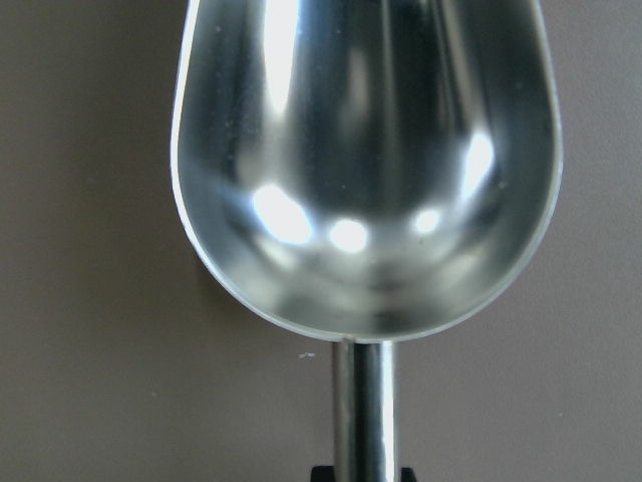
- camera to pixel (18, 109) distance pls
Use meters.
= 0.159
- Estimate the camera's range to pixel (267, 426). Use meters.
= 0.179
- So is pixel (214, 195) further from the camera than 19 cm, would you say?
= no
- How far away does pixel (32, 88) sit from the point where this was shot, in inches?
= 6.2
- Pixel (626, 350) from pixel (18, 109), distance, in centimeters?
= 23.4
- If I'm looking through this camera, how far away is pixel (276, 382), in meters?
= 0.176
